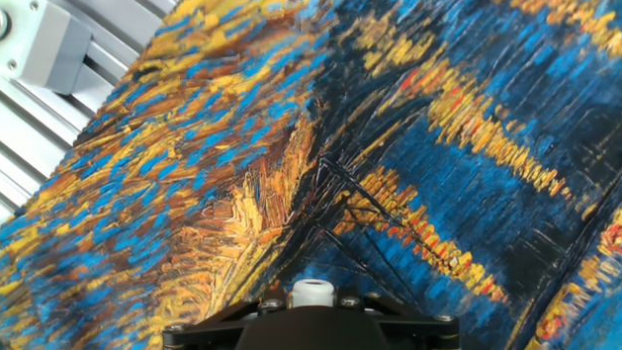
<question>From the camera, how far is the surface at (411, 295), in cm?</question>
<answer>42.2 centimetres</answer>
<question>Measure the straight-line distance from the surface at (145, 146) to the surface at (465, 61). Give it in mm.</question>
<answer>321 millimetres</answer>
